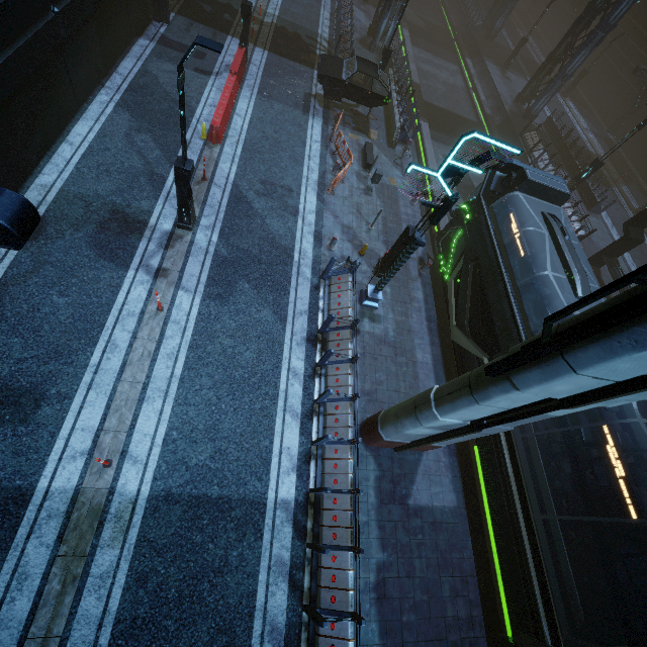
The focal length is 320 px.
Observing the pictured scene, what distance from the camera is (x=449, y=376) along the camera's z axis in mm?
13156

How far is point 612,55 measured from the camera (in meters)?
34.2

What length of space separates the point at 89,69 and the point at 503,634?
75.1ft

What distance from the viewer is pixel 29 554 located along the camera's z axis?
653cm

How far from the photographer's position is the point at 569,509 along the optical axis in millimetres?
8805

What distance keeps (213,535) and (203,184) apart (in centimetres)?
1161

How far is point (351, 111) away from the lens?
1855 centimetres

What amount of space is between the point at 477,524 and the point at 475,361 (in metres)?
5.43

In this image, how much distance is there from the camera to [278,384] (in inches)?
385

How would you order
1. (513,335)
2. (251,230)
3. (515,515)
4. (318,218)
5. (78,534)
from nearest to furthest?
1. (78,534)
2. (515,515)
3. (513,335)
4. (251,230)
5. (318,218)

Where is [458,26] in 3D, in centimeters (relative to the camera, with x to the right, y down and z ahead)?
(1490, -3276, 3572)

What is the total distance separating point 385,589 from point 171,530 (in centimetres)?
550

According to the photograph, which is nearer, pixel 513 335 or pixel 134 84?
pixel 513 335

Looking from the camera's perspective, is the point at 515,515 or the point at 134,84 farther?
the point at 134,84

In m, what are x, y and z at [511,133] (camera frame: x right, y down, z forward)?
(14.63, -14.79, 25.23)

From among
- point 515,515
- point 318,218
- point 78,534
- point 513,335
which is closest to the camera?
point 78,534

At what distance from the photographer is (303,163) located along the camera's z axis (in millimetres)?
15031

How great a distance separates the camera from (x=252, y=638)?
6.99 meters

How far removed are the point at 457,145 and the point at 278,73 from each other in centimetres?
1580

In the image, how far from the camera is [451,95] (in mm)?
27062

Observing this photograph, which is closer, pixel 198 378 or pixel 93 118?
pixel 198 378

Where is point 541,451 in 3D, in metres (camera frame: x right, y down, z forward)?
(6.07, 3.56, 9.01)

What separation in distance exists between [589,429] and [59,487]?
12387mm
